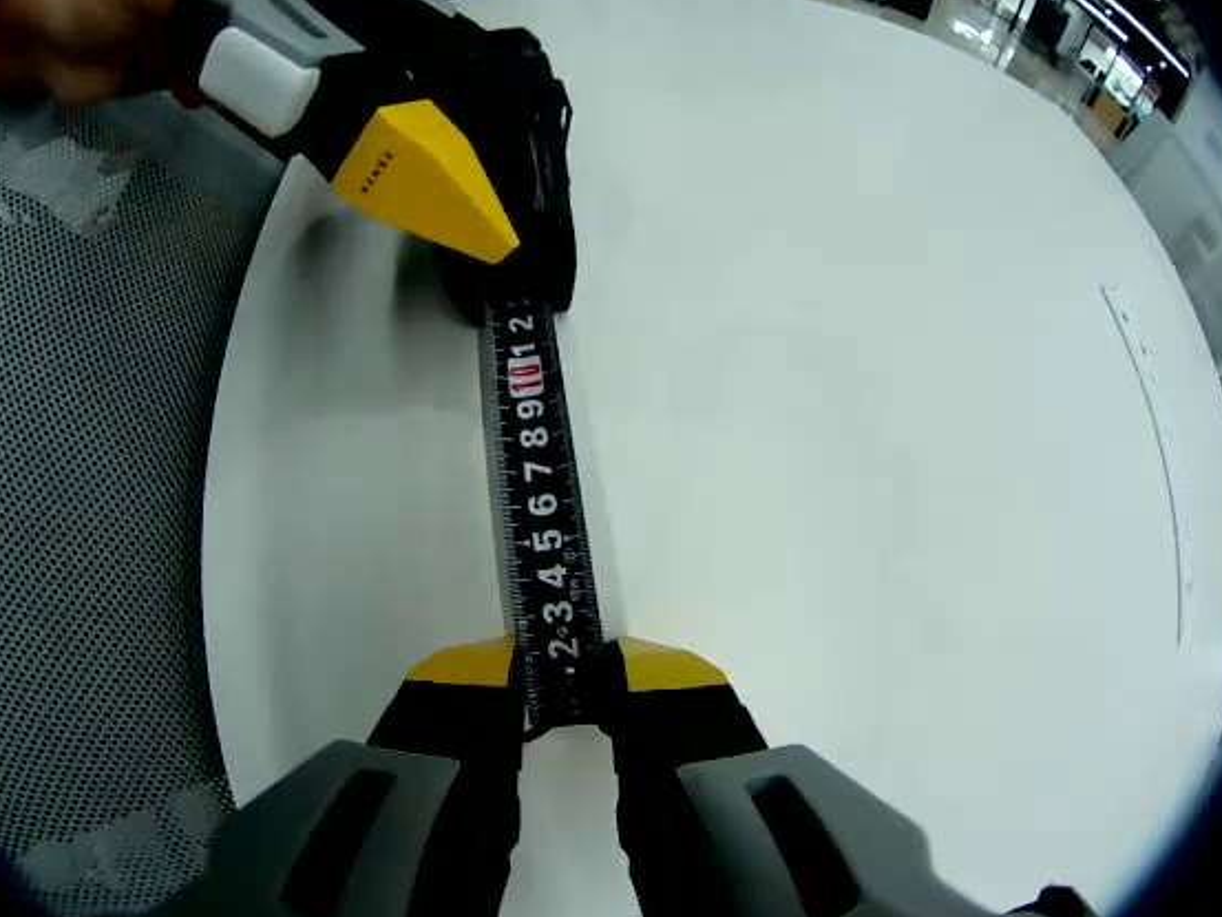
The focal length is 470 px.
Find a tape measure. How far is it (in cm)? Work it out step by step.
Location: (542, 533)
Edge pixels: (495, 521), (583, 507)
Size in pixels = sqrt((583 - 495)^2 + (521 - 507)^2) = 89 px
True size ≈ 2.5 cm
Depth = focal length * true size / size in pixels = 470 * 2.5 / 89 = 13.2 cm
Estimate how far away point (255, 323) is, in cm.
17.8
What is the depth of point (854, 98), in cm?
22.4
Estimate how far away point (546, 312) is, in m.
0.150
